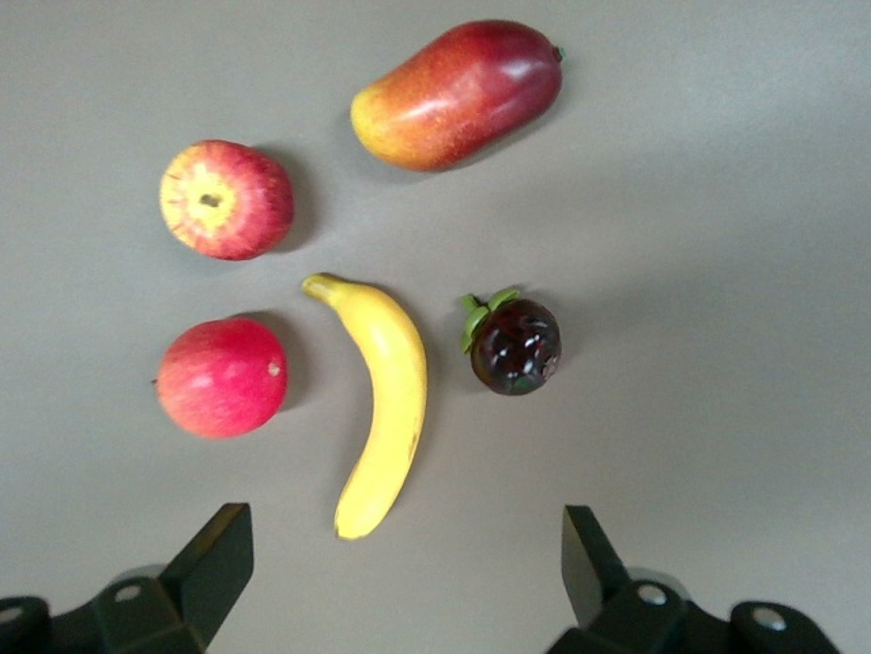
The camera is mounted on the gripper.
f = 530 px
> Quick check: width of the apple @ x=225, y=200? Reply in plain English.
Around 2.9in across.
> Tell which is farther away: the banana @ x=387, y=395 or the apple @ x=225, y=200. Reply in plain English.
The banana is farther.
